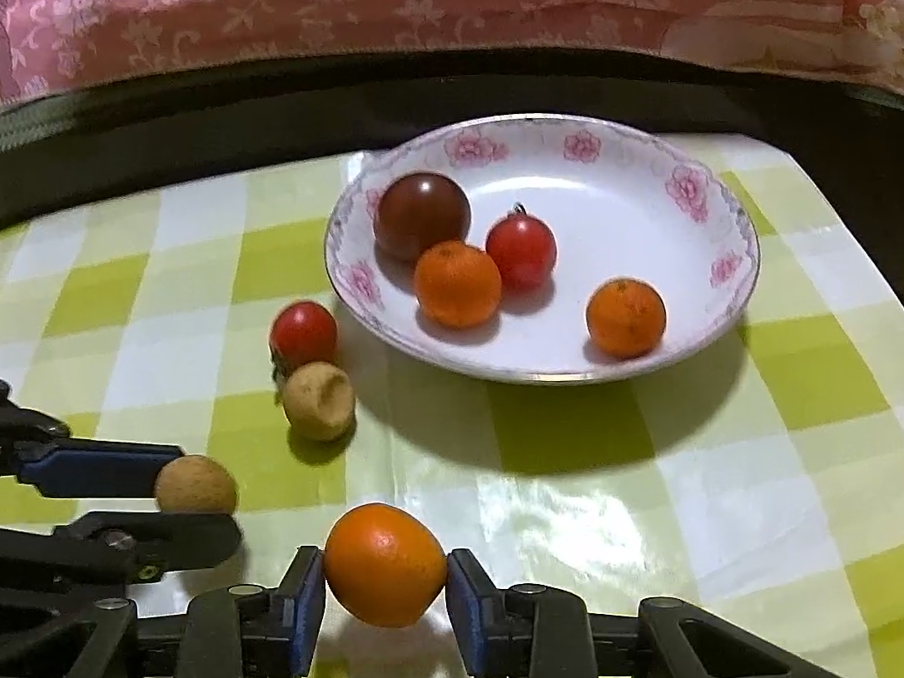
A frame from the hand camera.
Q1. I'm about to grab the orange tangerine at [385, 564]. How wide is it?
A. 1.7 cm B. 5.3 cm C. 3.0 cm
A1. C

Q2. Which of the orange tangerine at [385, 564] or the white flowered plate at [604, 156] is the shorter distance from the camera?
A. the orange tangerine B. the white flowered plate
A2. A

